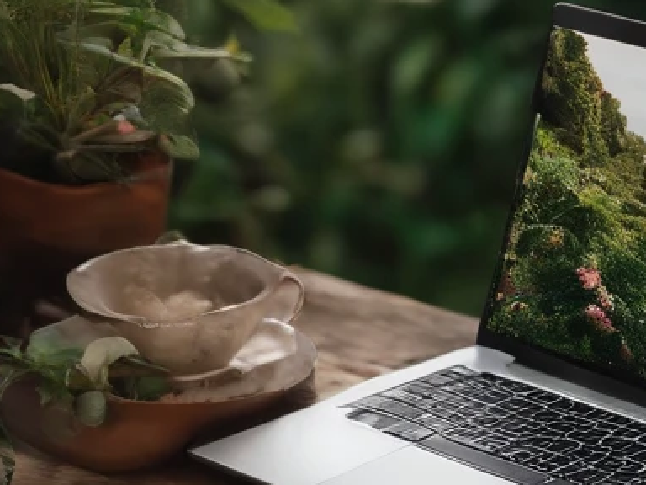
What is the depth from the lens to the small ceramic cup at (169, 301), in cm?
135.0
